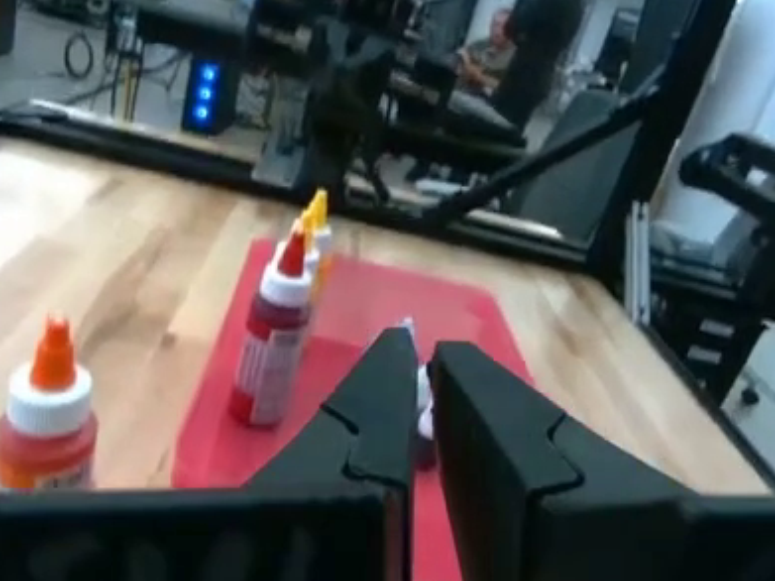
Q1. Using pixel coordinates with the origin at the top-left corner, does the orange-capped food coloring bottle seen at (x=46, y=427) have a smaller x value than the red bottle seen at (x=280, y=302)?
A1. yes

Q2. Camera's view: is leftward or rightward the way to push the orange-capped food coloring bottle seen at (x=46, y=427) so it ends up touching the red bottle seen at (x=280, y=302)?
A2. rightward

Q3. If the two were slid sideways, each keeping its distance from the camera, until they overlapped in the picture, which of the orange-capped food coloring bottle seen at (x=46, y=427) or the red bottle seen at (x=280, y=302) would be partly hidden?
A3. the red bottle

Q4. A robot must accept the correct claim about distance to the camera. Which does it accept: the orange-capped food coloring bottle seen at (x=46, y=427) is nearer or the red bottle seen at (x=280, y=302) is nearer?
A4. the orange-capped food coloring bottle is nearer

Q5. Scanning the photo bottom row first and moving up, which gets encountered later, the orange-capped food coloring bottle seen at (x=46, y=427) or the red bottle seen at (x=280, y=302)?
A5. the red bottle

